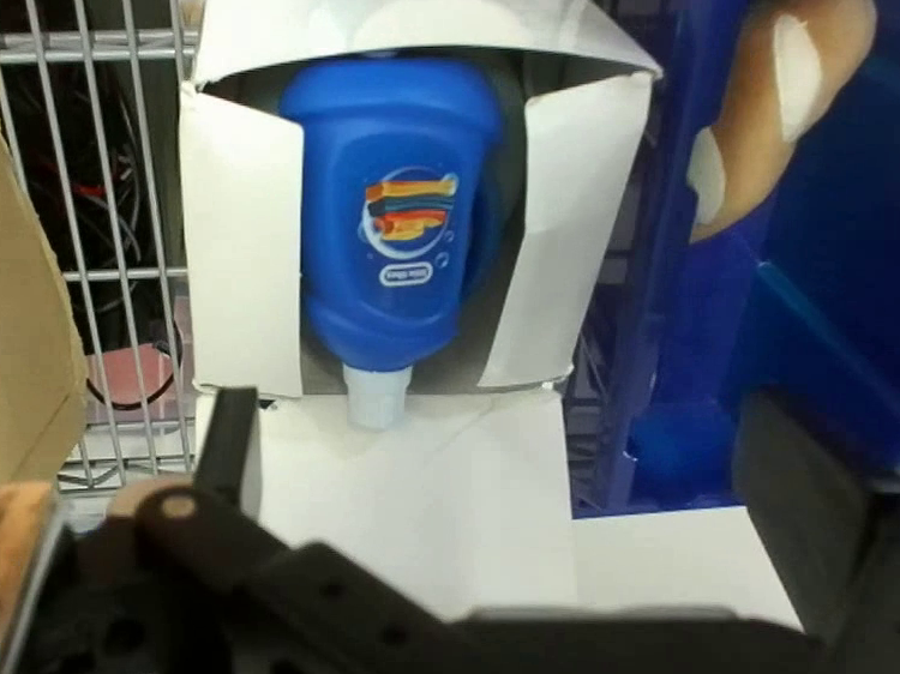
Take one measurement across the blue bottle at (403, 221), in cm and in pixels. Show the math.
Actual size ~ 10.1 cm
Edge pixels: (383, 55), (420, 360)
Apparent size = sqrt((420 - 383)**2 + (360 - 55)**2) = 307 px
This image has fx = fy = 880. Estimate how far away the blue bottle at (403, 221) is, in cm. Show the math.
Distance = focal length * actual size / apparent size = 880 * 10.1 / 307 = 29.0 cm
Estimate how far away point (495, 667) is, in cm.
7.7
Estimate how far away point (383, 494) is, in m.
0.331
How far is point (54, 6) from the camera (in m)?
0.384
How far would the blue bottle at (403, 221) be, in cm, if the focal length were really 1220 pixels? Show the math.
Distance = focal length * actual size / apparent size = 1220 * 10.1 / 307 = 40.1 cm
